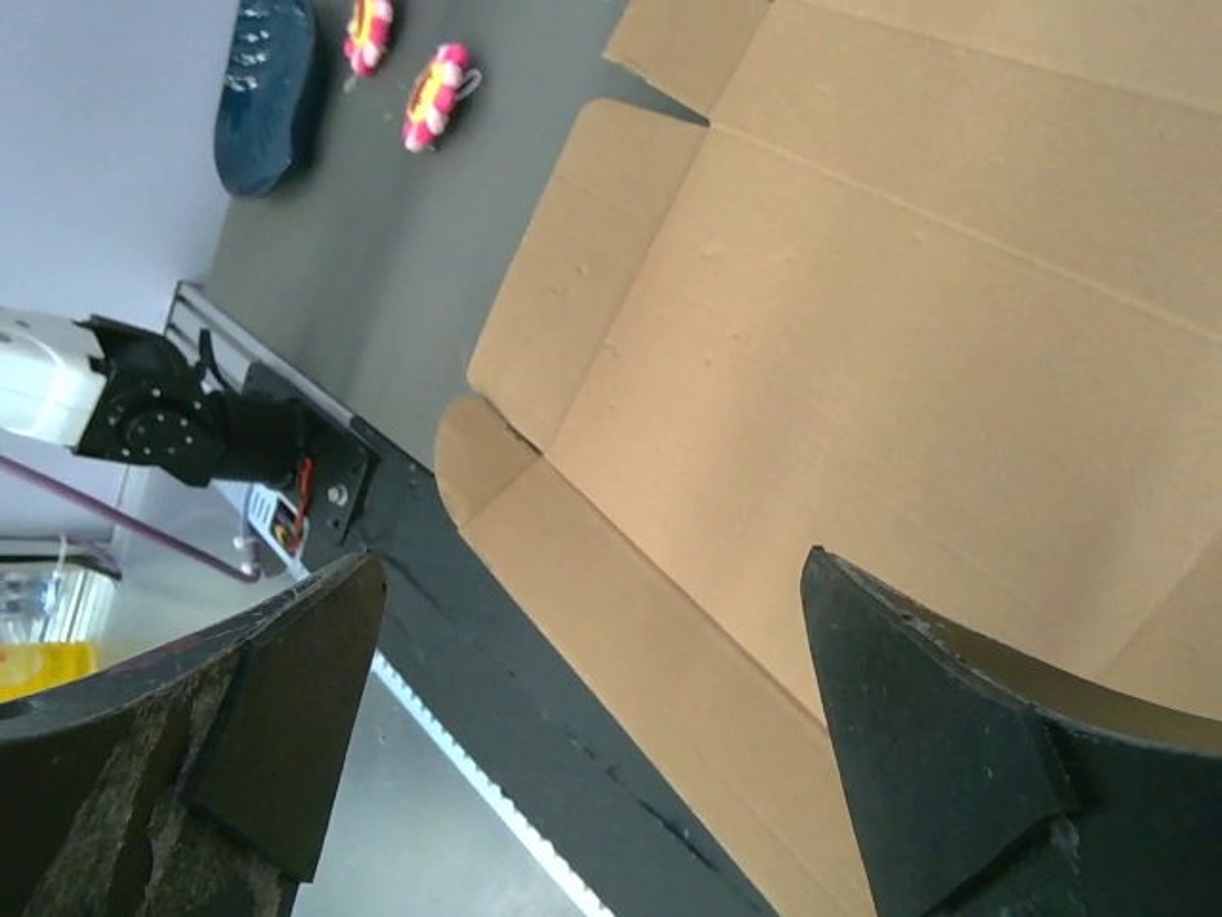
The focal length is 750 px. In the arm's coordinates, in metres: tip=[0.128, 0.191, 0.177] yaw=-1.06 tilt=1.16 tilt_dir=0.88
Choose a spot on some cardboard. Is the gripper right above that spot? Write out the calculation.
Cardboard: at (888, 316)
Where the gripper would land: (881, 575)
Gap right in the picture ≈ 0.009 m
Gap up in the picture ≈ 0.098 m
Picture right, in the arm's axes = (cos(yaw), sin(yaw)) = (cos(-1.06), sin(-1.06)) = (0.489, -0.872)
Picture up, in the arm's axes = (-sin(yaw), cos(yaw)) = (0.872, 0.489)
Move = gap right * picture right + gap up * picture up = 0.009 * (0.489, -0.872) + 0.098 * (0.872, 0.489) = (0.090, 0.040) m
Target = tip + move = (0.128, 0.191) + (0.090, 0.040) = (0.218, 0.231) m
Length of the move = sqrt(0.090^2 + 0.040^2) = 0.098 m
Lined up (within 0.02 m)? 0.098 >= 0.02, so no
